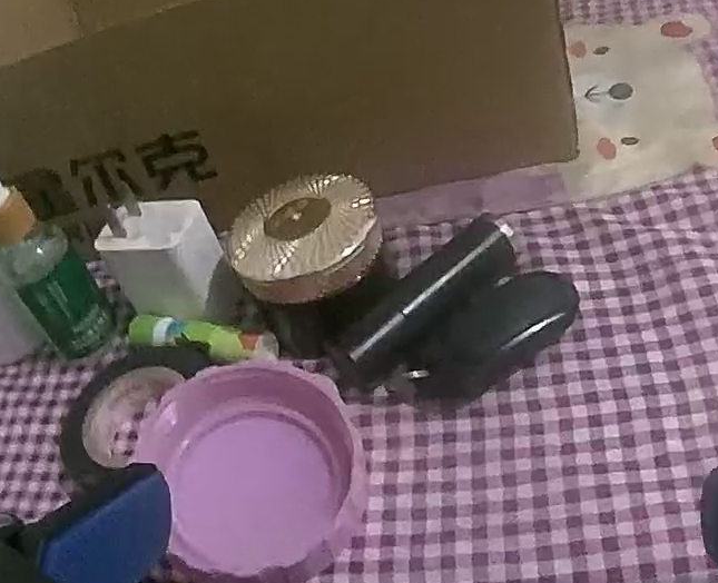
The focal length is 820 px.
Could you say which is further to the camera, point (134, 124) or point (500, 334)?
point (134, 124)

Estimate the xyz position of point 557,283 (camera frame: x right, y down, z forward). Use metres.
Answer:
(0.068, -0.003, 0.280)

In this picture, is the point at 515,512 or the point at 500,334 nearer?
the point at 515,512

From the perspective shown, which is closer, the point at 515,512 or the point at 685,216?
the point at 515,512

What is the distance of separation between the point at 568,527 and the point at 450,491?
0.039 meters

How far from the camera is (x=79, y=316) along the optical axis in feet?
1.066

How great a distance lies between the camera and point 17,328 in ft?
1.132

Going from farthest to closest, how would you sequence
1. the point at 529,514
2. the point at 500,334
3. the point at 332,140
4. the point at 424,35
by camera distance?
1. the point at 332,140
2. the point at 424,35
3. the point at 500,334
4. the point at 529,514

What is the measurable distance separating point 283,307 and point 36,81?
14.5 cm

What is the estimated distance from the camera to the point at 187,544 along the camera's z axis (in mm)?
245

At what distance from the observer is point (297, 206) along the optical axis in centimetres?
29.8

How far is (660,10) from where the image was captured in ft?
1.351

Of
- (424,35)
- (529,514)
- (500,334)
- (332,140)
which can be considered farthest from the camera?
(332,140)

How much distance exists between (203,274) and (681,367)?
179 millimetres

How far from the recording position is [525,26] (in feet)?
0.975

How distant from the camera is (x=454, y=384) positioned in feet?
0.864

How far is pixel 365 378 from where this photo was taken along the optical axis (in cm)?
27.6

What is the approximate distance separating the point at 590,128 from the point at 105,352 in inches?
9.19

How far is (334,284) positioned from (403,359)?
0.035 meters

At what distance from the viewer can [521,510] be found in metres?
0.235

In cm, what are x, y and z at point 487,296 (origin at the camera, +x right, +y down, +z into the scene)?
(4.4, 0.2, 28.3)

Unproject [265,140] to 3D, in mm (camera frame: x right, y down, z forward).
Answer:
(-39, -63, 340)

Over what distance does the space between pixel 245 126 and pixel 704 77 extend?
215 mm
